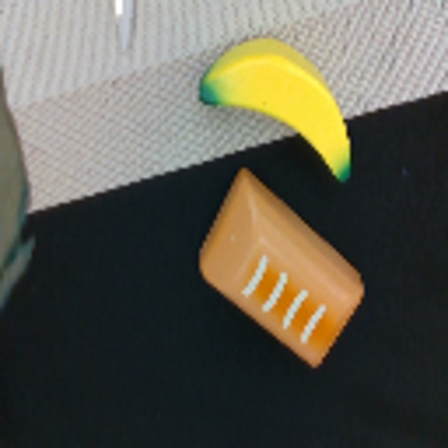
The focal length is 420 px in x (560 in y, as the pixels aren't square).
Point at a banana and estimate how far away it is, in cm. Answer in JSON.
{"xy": [288, 99], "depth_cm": 19.9}
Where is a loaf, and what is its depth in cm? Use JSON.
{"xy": [281, 267], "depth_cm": 22.2}
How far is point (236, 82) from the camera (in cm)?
19.7
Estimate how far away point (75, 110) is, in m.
0.22
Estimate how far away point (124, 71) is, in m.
0.21
